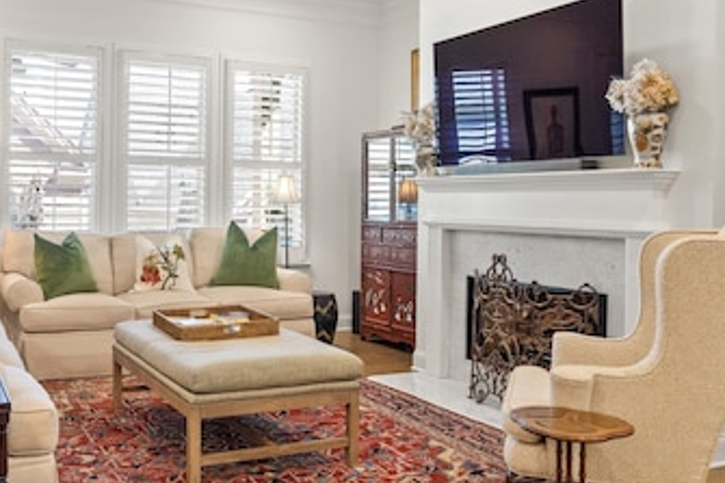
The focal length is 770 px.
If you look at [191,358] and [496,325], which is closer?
[191,358]

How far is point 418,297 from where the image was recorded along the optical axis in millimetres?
5570

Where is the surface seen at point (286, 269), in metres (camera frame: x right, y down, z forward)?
(-0.65, 0.23, 6.54)

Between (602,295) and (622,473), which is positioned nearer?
(622,473)

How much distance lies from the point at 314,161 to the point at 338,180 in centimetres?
31

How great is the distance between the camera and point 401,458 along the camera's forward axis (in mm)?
3708

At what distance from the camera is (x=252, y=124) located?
6742 millimetres

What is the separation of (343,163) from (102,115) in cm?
230

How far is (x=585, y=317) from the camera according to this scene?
4.43m

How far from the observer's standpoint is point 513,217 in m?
4.75

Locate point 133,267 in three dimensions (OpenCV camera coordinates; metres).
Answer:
(-1.75, 0.20, 5.71)

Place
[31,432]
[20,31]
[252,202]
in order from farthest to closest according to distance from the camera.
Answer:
[252,202] → [20,31] → [31,432]

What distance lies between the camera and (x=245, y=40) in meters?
6.64

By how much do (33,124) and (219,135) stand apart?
1583 mm

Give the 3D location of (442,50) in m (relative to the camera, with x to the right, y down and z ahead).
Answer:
(0.50, -1.23, 5.09)

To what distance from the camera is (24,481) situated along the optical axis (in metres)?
2.42

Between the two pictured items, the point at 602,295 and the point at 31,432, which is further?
the point at 602,295

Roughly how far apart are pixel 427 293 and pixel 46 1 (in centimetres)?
367

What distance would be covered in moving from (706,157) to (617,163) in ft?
1.64

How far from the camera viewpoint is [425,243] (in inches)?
216

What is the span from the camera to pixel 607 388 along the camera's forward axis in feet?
9.13

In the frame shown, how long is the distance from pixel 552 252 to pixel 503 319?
48 cm

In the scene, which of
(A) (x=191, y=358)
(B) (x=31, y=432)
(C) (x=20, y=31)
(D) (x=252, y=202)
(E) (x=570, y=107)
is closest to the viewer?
(B) (x=31, y=432)
